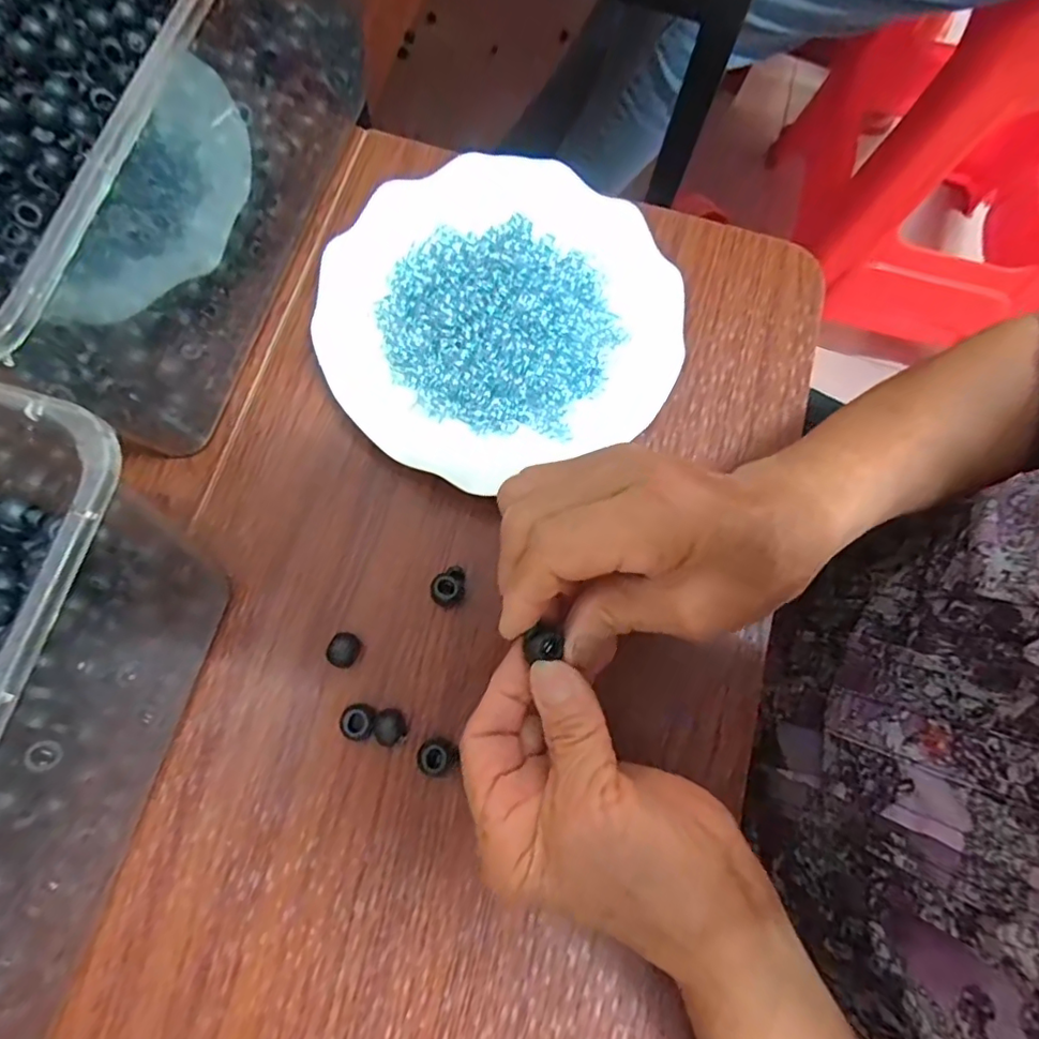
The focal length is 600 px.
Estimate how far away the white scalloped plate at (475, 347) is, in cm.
31.6
